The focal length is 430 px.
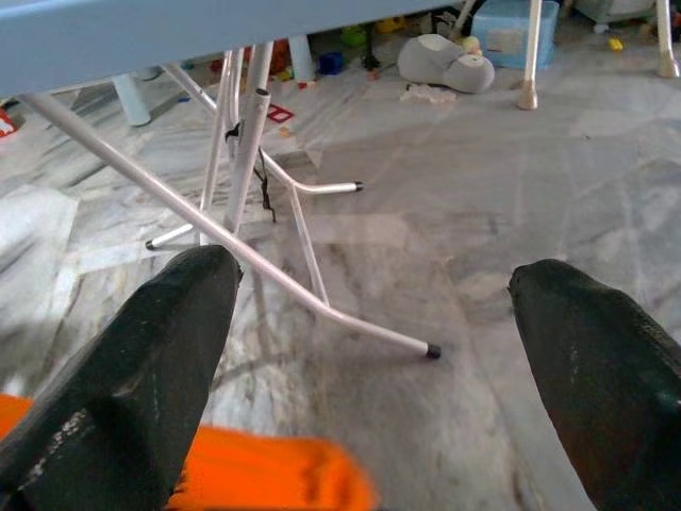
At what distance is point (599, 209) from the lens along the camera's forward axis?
1.07m

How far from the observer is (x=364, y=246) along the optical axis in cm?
106.8

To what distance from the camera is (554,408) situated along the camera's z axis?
8.3 cm

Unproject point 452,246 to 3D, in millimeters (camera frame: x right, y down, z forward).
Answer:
(268, -12, 1038)

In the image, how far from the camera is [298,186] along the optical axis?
42.17 inches

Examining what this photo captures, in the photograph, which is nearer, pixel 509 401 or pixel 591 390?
pixel 591 390

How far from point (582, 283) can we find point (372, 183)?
1.16 metres

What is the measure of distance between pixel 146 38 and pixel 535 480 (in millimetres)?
803

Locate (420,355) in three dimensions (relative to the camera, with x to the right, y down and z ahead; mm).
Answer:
(159, 208, 864)

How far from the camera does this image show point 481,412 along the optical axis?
0.78 metres

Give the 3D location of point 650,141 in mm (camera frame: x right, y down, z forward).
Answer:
(889, -318, 1232)

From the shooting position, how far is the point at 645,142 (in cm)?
123.1

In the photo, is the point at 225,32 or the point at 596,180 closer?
the point at 225,32

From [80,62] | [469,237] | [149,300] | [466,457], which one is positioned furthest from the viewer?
[469,237]

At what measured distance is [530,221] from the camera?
1.07m

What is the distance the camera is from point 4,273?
1.16m

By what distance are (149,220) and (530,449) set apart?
1100 mm

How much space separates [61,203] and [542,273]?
156.1cm

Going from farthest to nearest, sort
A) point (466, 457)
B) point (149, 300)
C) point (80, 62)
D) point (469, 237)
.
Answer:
point (469, 237) → point (466, 457) → point (80, 62) → point (149, 300)

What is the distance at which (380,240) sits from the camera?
1076mm

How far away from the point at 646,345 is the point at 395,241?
1.01 metres

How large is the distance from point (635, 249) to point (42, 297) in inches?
56.83
